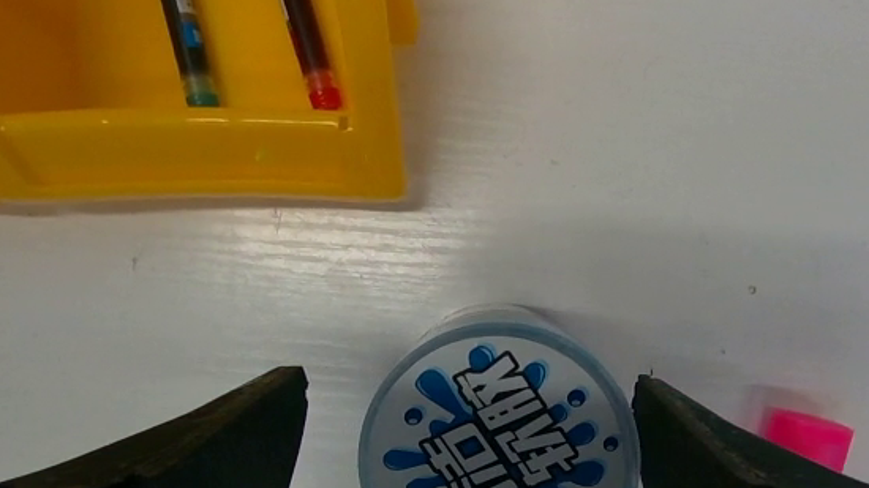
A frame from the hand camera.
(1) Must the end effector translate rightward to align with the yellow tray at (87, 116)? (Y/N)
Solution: N
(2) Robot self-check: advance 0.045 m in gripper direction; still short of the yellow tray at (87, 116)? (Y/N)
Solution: Y
